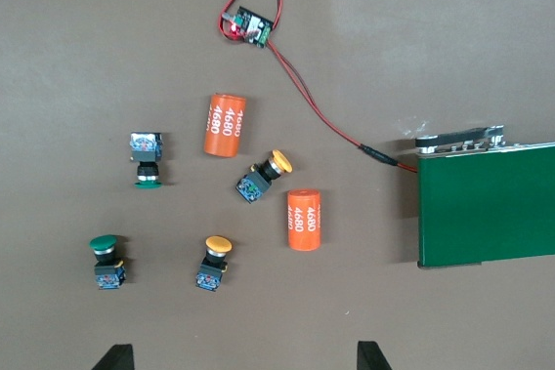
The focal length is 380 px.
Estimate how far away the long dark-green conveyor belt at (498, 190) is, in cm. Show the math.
Real span ≈ 17.6 cm
Edge pixels: (494, 126), (503, 259)
Apparent span = √((503 − 494)² + (259 − 126)²) = 133 px
Distance = focal length × real span ÷ apparent span = 380 × 17.6 ÷ 133 = 50.3 cm
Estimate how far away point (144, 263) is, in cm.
59.6
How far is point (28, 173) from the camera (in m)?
0.558
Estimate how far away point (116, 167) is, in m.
0.555
